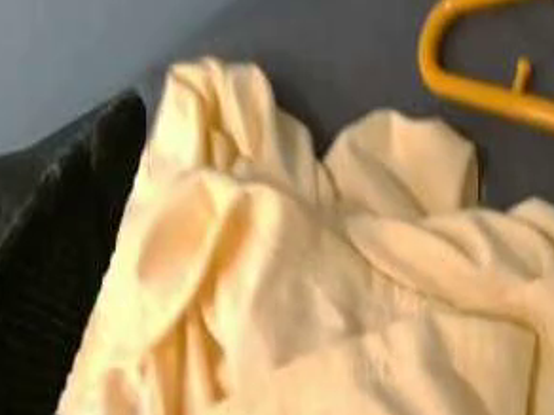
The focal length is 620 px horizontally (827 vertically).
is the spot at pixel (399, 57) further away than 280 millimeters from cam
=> yep
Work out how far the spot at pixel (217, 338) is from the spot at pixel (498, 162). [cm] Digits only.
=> 15.0
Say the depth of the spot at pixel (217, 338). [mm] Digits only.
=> 310
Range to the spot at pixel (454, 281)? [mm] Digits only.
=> 257
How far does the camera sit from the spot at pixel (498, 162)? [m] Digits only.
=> 0.288
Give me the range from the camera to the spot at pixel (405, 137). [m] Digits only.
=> 0.304
